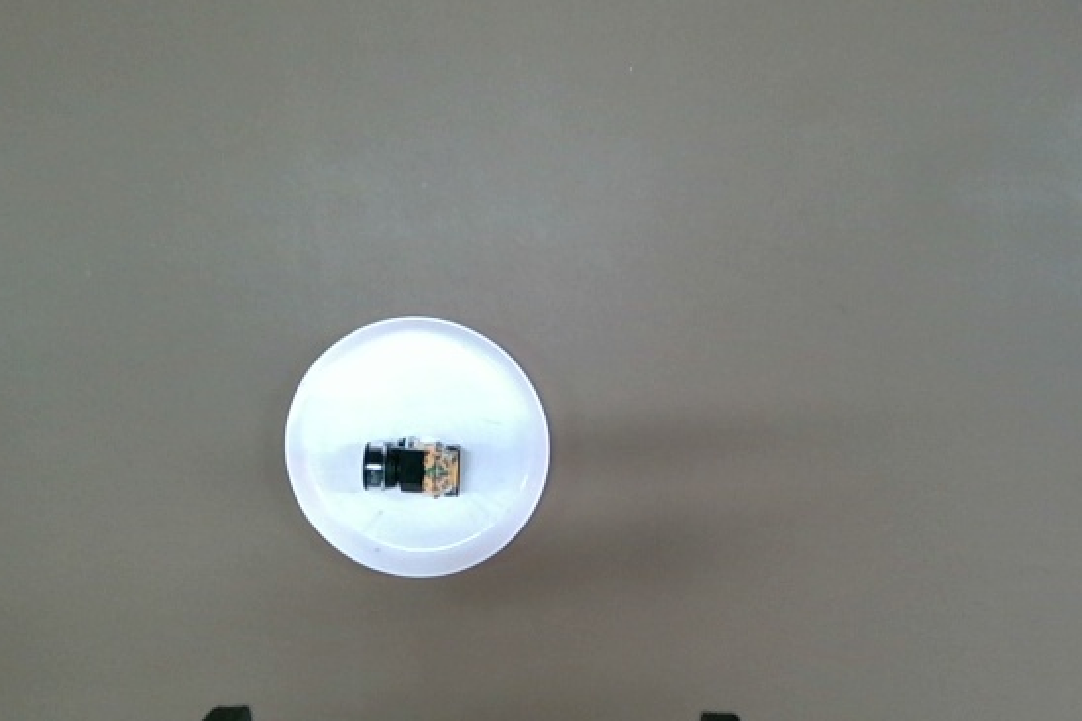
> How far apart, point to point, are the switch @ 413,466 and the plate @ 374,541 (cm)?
It comes to 7.4 cm.
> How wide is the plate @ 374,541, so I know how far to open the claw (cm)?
I'd estimate 18.8 cm.
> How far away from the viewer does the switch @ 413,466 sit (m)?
I'd estimate 0.522 m.
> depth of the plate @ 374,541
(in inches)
It's about 22.0 in away.
